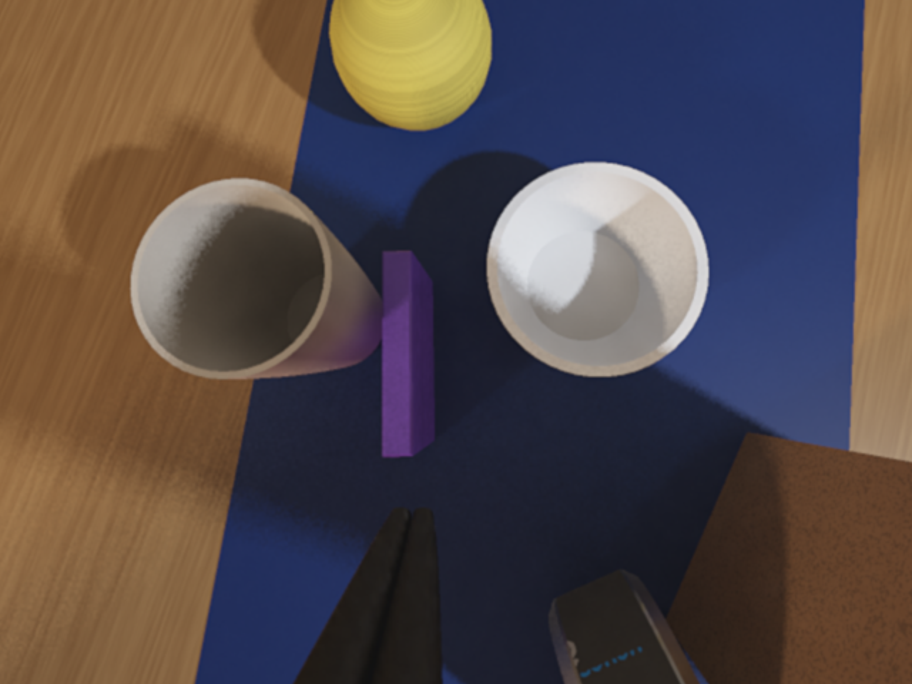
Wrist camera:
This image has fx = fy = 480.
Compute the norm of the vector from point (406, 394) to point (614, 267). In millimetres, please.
110
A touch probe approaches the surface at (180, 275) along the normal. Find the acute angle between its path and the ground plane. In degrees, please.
3
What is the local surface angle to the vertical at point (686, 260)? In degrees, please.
13
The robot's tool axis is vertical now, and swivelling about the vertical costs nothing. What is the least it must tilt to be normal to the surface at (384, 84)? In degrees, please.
63
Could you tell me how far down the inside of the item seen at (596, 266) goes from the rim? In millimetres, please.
33
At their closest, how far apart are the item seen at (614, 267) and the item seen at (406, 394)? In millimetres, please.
27
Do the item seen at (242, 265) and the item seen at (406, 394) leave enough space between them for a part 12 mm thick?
no
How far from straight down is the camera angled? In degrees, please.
8
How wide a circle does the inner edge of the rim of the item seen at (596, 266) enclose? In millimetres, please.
75
